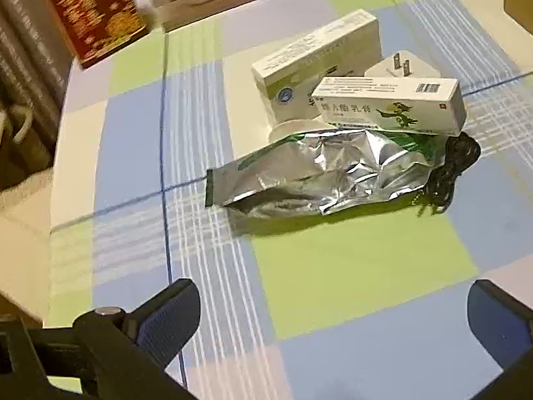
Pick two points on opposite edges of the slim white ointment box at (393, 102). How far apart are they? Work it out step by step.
Real size ≈ 12.6 cm
Edge pixels: (312, 97), (465, 108)
Size in pixels = √((465 − 312)² + (108 − 97)²) = 153 px
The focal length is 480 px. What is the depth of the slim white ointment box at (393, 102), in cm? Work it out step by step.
Distance = focal length × real size / size in pixels = 480 × 12.6 / 153 = 39.5 cm
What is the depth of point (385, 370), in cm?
28.0
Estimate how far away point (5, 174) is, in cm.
107.0
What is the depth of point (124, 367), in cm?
7.1
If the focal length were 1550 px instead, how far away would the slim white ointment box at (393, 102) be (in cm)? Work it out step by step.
Distance = focal length × real size / size in pixels = 1550 × 12.6 / 153 = 127.6 cm
